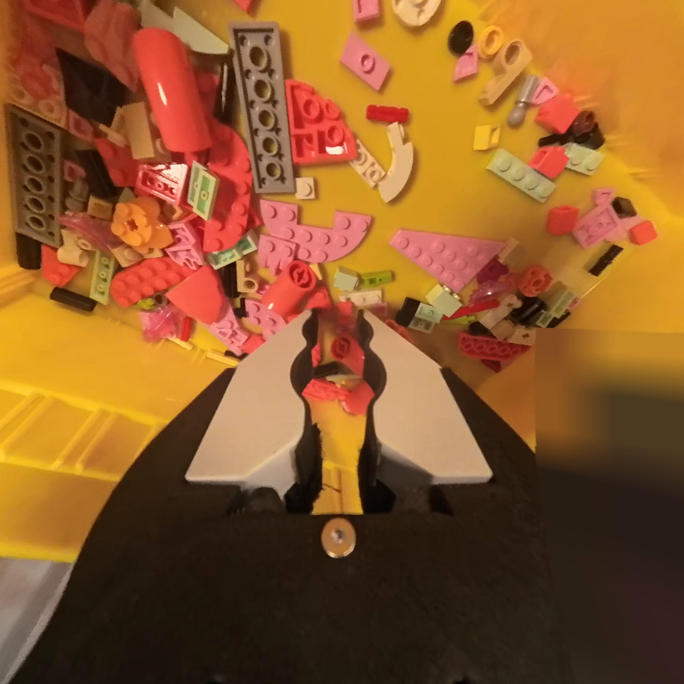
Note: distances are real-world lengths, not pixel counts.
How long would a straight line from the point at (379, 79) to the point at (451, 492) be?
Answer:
13.0 cm.
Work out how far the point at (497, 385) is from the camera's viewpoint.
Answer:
19.7 cm.
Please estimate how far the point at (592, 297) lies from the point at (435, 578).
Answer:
18.0 cm.
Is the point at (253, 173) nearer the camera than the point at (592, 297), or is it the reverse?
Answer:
The point at (253, 173).
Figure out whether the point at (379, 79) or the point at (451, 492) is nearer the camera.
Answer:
The point at (451, 492).
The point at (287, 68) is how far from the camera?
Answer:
10.0 cm.
